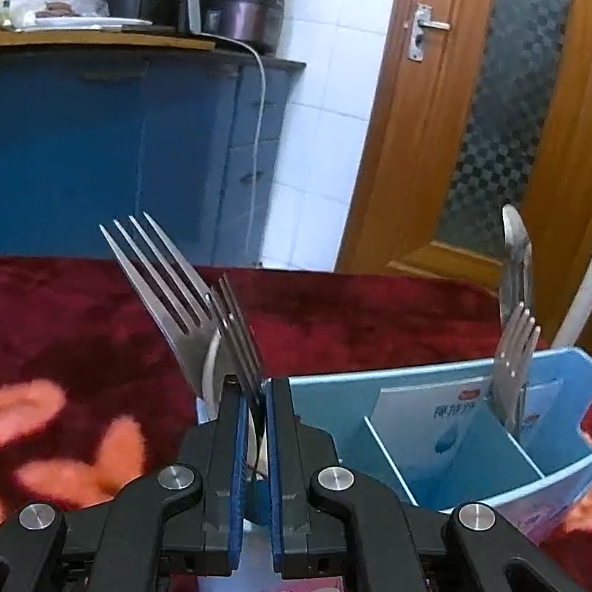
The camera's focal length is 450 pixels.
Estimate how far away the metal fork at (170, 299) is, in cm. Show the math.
Real size ≈ 1.8 cm
Edges: (149, 312), (203, 280)
Size in the image = √((203 - 149)² + (312 - 280)²) = 63 px
Depth = focal length × real size / size in the image = 450 × 1.8 / 63 = 12.9 cm
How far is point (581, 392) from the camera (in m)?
0.181
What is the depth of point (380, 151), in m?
1.311
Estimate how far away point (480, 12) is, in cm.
104.0
